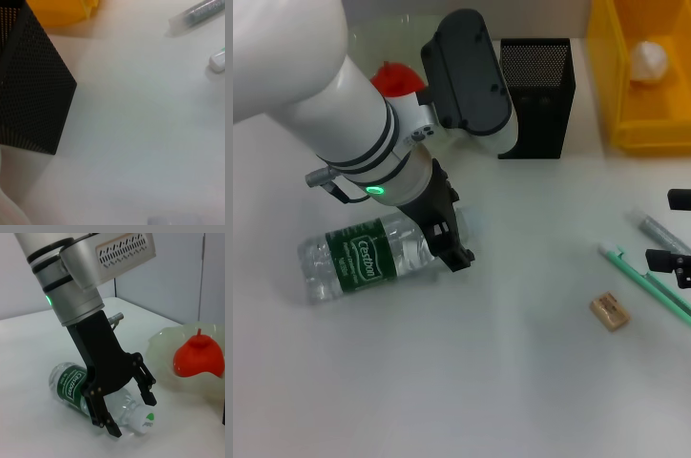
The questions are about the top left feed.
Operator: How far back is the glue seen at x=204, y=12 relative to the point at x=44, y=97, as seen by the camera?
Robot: 52 millimetres
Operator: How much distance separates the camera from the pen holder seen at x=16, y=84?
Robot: 171 millimetres
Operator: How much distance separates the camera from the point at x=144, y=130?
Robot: 241 millimetres
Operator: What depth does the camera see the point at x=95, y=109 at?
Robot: 256 millimetres
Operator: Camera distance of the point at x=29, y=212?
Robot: 232 millimetres
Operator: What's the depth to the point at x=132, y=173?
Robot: 229 millimetres
